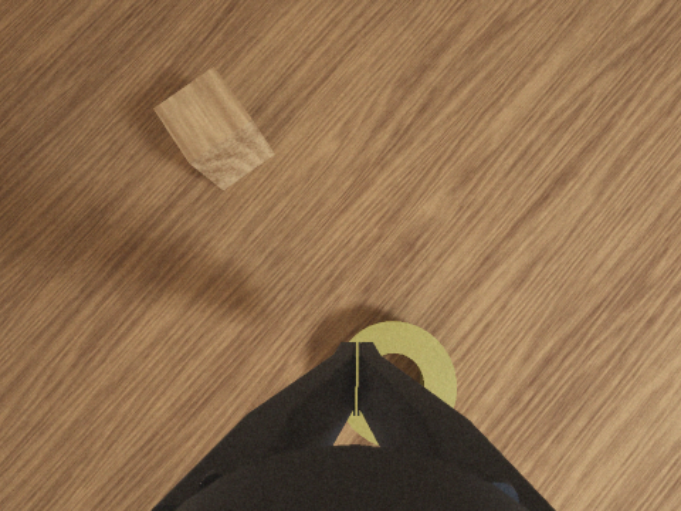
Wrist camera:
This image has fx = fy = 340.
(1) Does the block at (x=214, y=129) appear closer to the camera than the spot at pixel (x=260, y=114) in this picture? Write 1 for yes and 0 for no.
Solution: 1
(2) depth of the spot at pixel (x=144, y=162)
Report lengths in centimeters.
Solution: 25.3 centimeters
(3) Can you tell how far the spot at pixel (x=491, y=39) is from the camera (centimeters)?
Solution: 23.9 centimeters
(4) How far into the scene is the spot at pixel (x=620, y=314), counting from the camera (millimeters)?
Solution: 199 millimeters
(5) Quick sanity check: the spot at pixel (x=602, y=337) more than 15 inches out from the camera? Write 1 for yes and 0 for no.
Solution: 0
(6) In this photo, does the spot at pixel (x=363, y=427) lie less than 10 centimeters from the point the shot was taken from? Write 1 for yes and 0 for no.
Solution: 0
